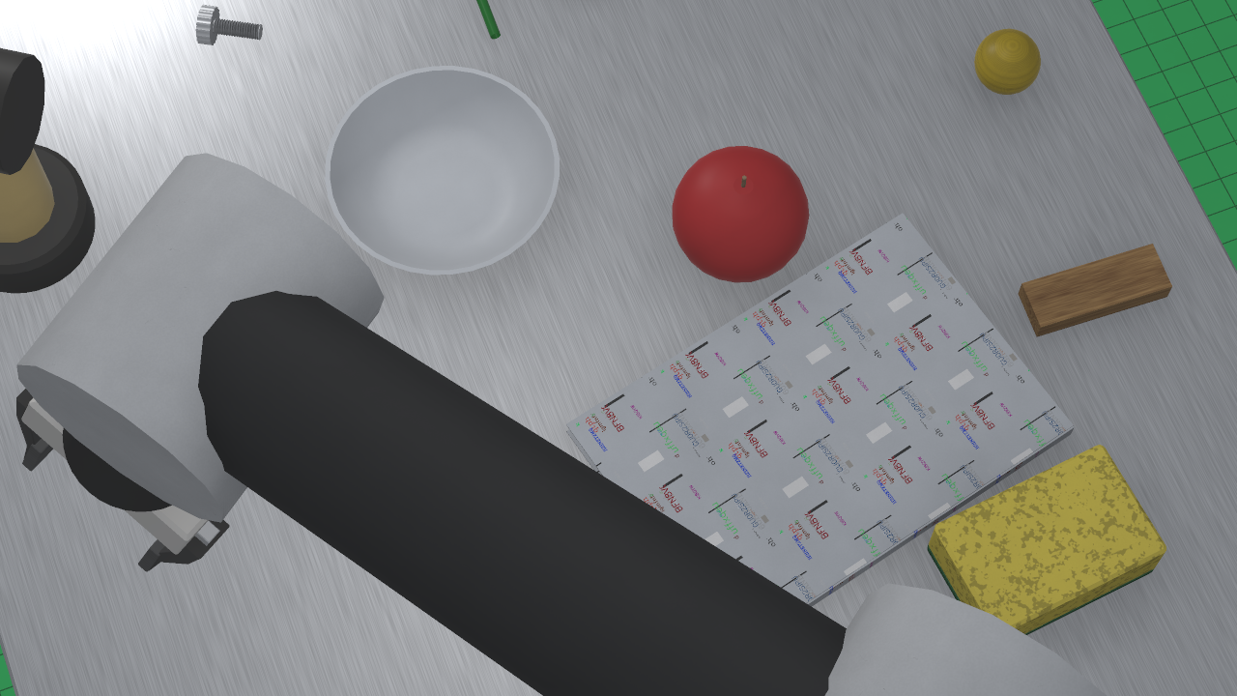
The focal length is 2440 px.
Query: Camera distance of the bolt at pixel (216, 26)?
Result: about 4.9 feet
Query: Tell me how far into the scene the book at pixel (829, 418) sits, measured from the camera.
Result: about 4.6 feet
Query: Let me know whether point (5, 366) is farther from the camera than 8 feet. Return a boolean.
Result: false
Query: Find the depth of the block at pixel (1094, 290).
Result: about 4.7 feet
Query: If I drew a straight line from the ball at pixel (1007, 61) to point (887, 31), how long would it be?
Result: about 0.3 feet
